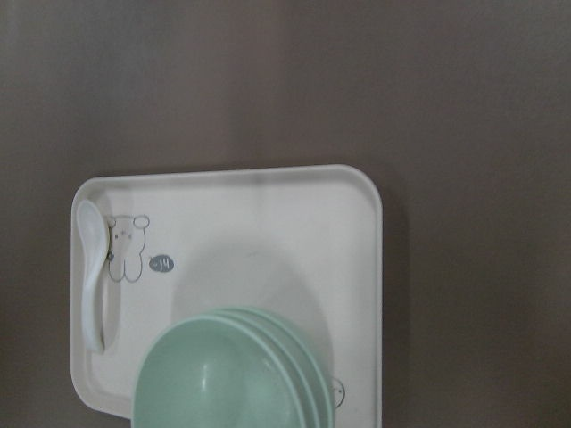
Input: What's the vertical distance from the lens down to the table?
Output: 30.3 centimetres
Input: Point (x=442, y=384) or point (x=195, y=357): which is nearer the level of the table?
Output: Point (x=442, y=384)
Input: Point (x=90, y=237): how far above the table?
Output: 1.6 centimetres
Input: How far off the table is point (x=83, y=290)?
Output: 1.5 centimetres
